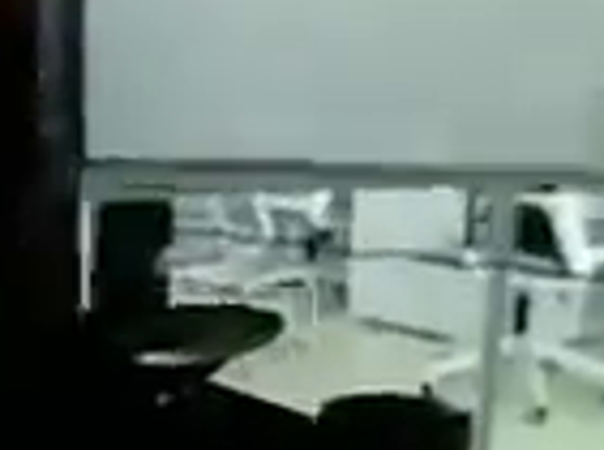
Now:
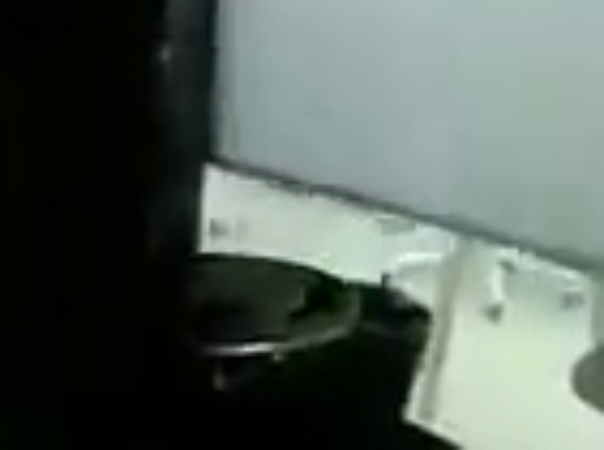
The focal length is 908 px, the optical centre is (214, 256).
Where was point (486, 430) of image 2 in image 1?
out of view
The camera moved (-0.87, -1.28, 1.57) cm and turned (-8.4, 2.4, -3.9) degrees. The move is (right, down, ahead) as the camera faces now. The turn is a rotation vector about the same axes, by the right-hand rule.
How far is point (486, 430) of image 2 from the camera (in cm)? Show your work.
In image 1: out of view, so can't triangulate
Depth ≈ 156.4 cm
